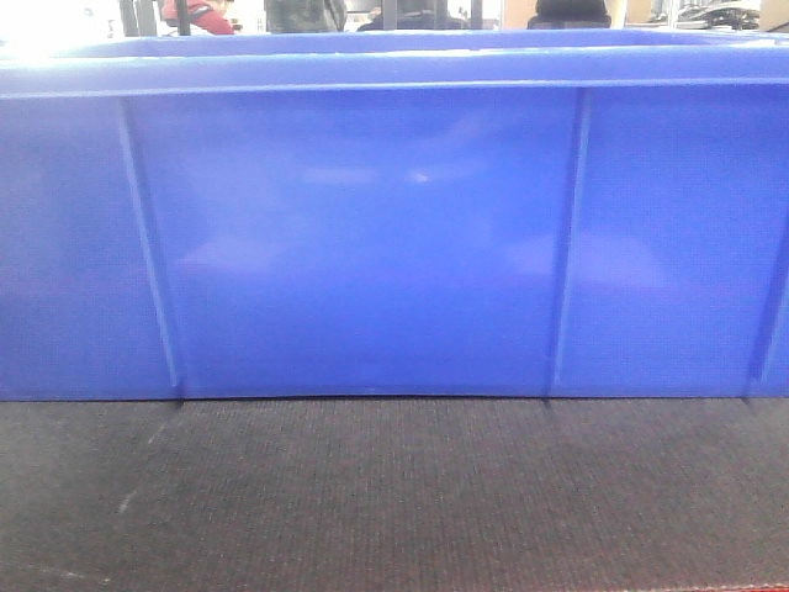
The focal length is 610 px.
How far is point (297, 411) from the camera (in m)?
0.32
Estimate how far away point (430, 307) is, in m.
0.29
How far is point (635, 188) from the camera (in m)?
0.27
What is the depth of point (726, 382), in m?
0.31
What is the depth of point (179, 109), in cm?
26.1
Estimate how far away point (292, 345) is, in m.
0.31
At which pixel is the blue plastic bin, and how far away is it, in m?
(488, 212), 0.274 m
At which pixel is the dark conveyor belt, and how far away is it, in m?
(578, 491), 0.257 m
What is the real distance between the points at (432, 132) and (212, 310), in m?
0.14
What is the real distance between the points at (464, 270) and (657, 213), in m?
0.09
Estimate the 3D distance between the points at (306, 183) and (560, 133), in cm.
11.3
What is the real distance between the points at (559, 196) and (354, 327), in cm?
11.5
